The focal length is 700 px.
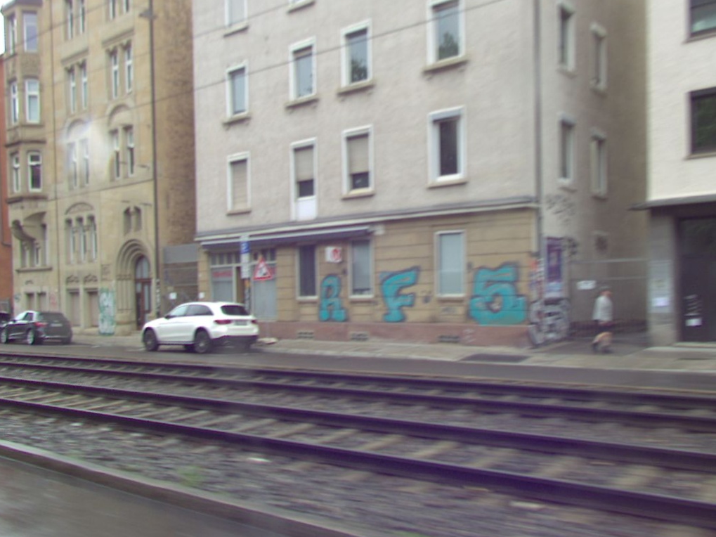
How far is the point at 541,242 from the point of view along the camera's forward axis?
19.9m

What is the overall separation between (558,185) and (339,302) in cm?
794

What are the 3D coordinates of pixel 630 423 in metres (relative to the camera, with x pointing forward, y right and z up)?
(7.97, 3.12, -1.73)

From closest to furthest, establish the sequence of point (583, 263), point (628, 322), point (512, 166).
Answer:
point (512, 166) → point (583, 263) → point (628, 322)

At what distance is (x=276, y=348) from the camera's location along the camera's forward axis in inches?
931

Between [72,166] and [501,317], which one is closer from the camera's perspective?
[501,317]

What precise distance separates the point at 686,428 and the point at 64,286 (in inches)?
1308

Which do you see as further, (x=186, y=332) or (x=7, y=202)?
(x=7, y=202)

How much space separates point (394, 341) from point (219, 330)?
18.1 ft

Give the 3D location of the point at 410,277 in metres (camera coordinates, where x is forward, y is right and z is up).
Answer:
(21.94, 1.66, -0.30)

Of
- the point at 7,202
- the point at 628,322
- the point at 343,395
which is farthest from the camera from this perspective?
the point at 7,202

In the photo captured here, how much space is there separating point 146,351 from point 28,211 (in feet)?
44.8

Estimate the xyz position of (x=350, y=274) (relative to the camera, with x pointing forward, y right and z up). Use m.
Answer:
(23.57, -0.24, -0.21)

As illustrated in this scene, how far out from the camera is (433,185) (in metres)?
21.4

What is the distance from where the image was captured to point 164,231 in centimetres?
3075

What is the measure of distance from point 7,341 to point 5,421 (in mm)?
24047

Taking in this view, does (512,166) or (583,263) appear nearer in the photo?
(512,166)

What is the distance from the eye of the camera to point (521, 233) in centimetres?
1962

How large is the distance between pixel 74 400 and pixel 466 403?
6569 mm

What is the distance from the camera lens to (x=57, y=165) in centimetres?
3563

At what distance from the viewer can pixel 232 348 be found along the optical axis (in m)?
22.3

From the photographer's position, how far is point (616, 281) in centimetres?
2054

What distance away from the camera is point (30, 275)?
37.3 meters
